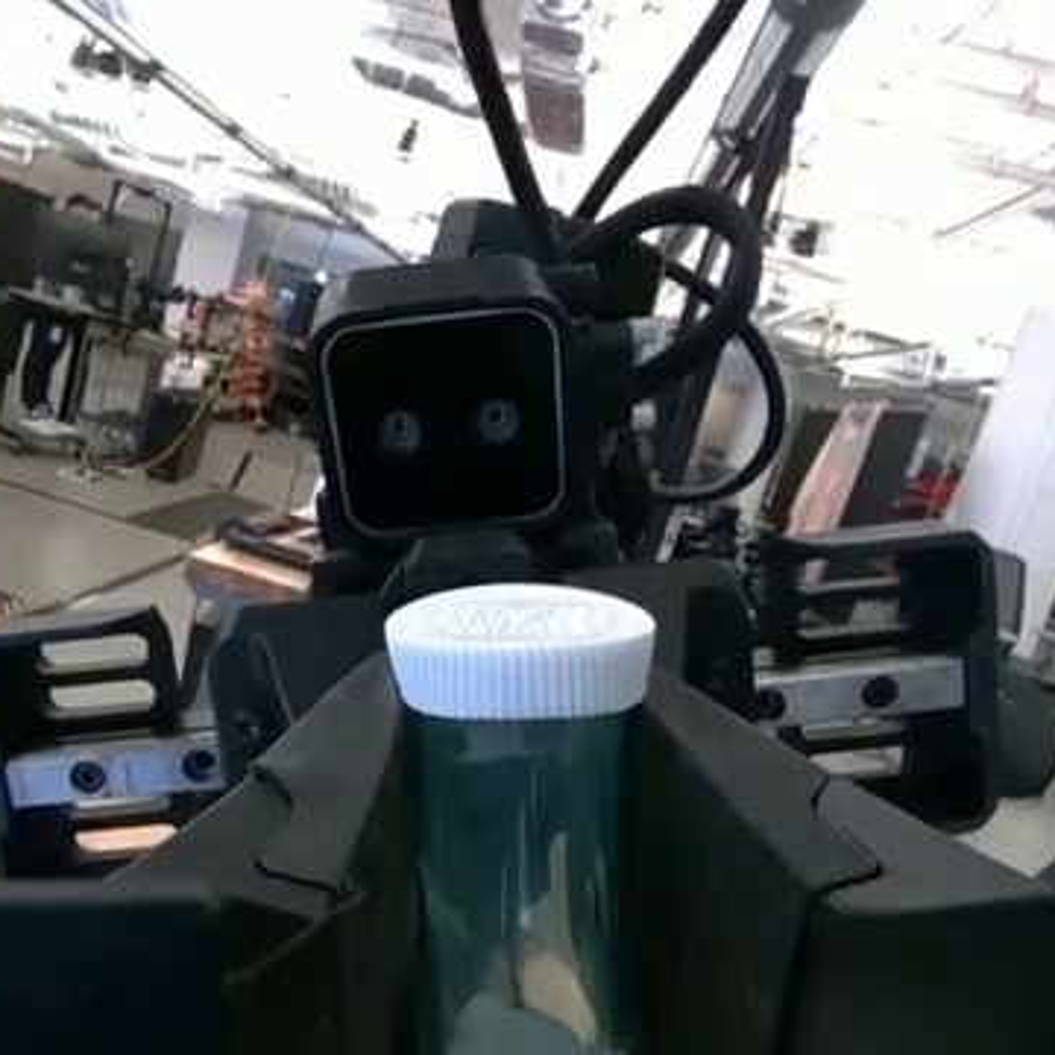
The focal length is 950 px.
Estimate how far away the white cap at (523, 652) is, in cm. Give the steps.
True size ≈ 2.5 cm
Opposite edges: (391, 652), (652, 652)
Size in the image = 652 - 391 = 261 px
Distance = focal length * true size / size in the image = 950 * 2.5 / 261 = 9.1 cm
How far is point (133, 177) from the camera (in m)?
5.429
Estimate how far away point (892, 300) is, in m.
5.067
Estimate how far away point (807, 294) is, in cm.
518.7
